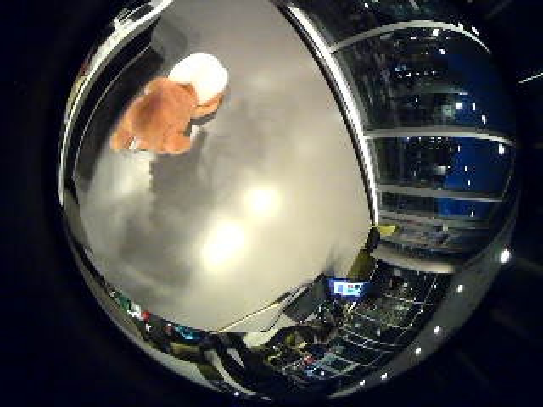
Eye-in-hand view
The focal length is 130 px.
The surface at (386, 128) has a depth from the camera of 145.4 centimeters.
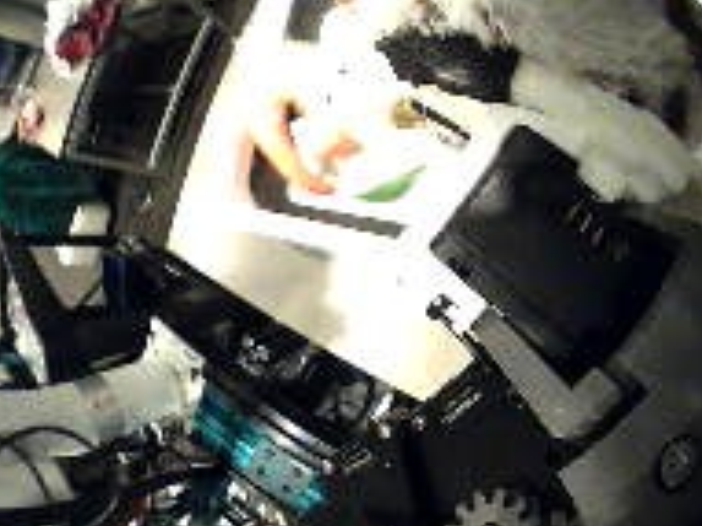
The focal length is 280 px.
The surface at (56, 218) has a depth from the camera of 115.6 centimeters.
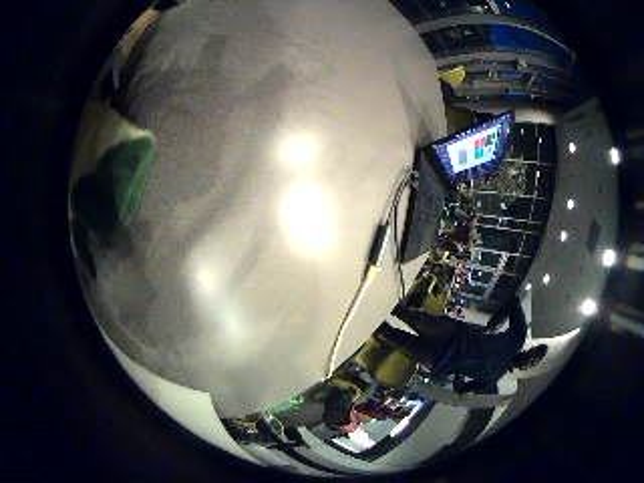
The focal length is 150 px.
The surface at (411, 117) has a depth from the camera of 28.9 centimeters.
